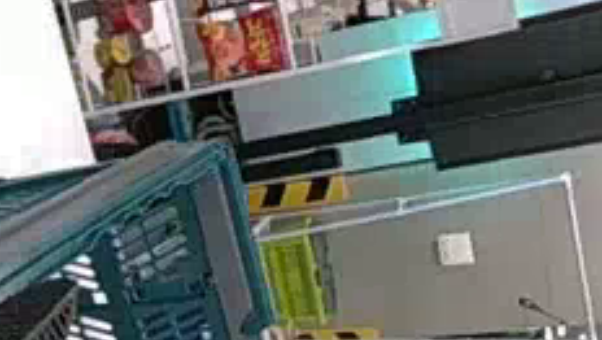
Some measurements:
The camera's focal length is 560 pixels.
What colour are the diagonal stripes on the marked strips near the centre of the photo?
The diagonal stripes are yellow and black.
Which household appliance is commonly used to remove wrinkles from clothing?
An iron
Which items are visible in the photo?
Plastic crates, snack packets, a rack, striped strips
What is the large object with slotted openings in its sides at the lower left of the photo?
It is a plastic crate.
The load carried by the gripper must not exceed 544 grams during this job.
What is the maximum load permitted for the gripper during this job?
544 grams
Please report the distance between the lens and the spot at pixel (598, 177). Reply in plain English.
Along the camera's viewing axis, the spot at pixel (598, 177) is 2.0 m out.
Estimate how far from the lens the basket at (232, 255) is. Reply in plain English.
The camera sees the basket at (232, 255) at a depth of 0.5 m.
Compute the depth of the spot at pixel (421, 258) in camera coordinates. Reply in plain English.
The spot at pixel (421, 258) is at a depth of 2.2 m.
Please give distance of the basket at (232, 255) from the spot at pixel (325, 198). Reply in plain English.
The distance of the basket at (232, 255) from the spot at pixel (325, 198) is about 1.8 m.
